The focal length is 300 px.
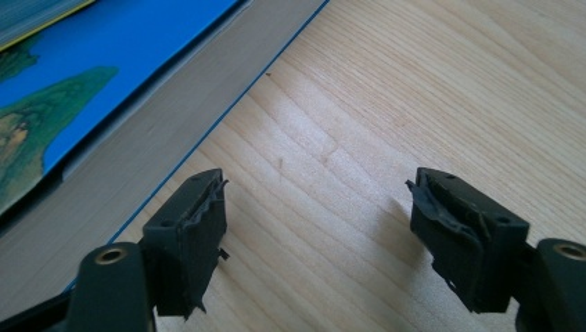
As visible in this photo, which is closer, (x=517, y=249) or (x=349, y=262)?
(x=517, y=249)

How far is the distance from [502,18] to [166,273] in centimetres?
18.8

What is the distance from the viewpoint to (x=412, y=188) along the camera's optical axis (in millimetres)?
106

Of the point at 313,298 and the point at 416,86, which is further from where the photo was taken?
the point at 416,86

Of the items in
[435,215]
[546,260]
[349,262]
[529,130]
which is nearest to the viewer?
[546,260]

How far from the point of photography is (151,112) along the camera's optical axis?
9.0cm

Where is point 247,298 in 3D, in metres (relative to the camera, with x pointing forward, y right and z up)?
(0.096, -0.014, -0.042)

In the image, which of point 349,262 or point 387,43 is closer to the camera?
point 349,262

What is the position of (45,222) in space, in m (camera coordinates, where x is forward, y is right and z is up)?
(0.076, -0.063, -0.014)

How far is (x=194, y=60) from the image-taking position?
94mm

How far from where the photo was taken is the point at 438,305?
9.5 cm

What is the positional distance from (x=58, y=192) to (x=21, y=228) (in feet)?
0.036

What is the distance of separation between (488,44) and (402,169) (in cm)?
8.4

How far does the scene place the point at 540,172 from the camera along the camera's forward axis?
0.116 meters

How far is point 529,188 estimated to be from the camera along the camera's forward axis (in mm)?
113

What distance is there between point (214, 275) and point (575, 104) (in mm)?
164

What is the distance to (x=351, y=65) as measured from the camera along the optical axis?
5.41 inches

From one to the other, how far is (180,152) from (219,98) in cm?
2.5

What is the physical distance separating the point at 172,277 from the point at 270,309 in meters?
0.042

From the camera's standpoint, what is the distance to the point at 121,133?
8.4 cm

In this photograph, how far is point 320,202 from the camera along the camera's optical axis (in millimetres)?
110

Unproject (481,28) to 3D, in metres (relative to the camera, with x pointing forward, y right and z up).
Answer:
(0.149, 0.094, 0.069)

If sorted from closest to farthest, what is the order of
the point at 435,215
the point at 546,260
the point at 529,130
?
the point at 546,260, the point at 435,215, the point at 529,130
